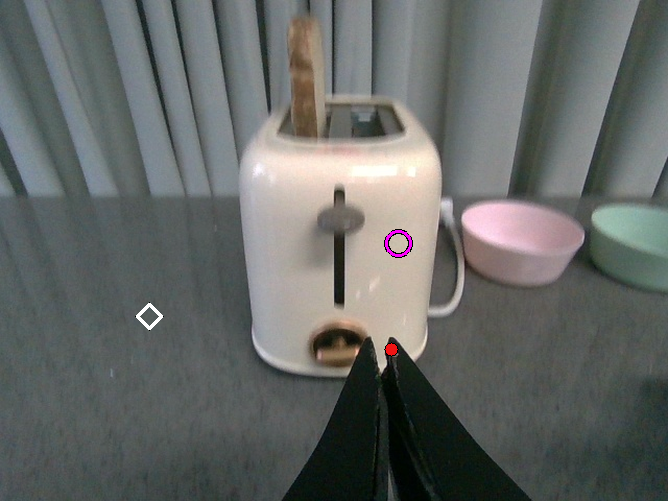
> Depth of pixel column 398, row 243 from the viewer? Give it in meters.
approximately 0.243 metres
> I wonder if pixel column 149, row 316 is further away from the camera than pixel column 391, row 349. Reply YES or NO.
YES
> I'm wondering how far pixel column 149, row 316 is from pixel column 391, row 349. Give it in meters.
approximately 0.329 metres
